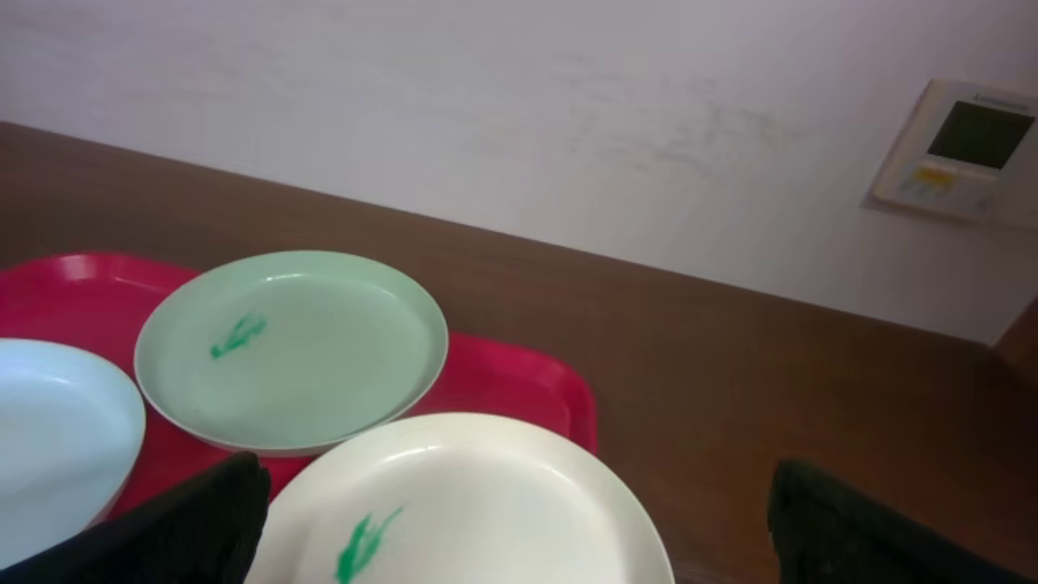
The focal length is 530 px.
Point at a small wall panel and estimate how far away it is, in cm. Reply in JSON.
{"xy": [957, 150], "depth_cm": 53.5}
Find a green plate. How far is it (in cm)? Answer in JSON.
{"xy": [292, 349], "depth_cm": 36.2}
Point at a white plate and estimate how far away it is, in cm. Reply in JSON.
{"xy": [472, 503], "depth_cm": 27.9}
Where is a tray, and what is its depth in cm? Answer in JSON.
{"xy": [519, 391], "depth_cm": 38.1}
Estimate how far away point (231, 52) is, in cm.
56.1
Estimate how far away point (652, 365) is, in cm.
45.1
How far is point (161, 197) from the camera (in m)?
0.532
